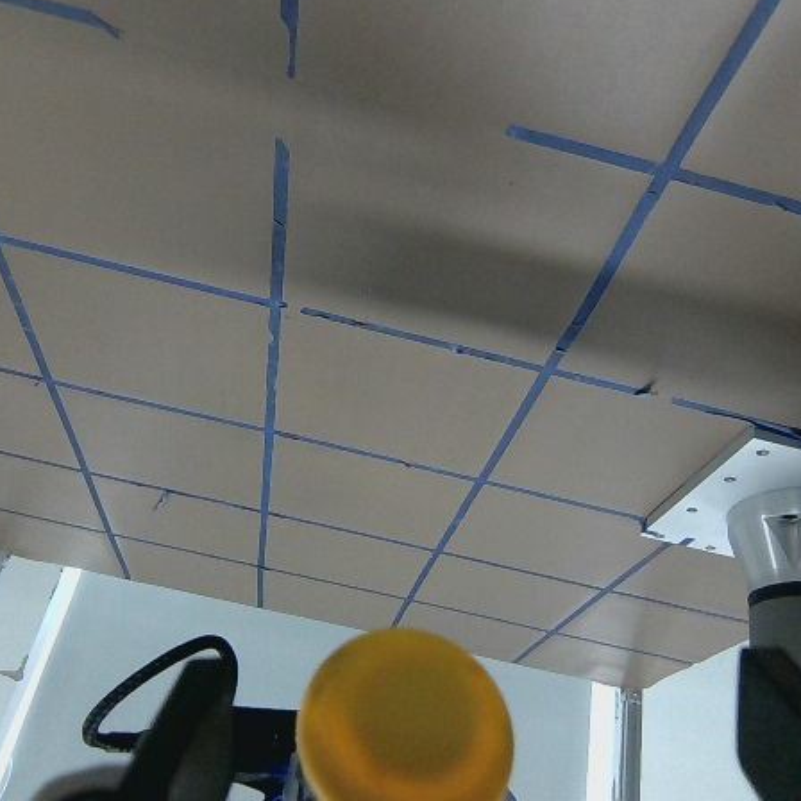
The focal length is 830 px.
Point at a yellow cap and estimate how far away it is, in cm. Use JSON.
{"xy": [404, 719], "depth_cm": 14.4}
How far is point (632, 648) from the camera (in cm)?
133.3
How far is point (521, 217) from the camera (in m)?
0.560
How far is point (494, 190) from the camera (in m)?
0.544
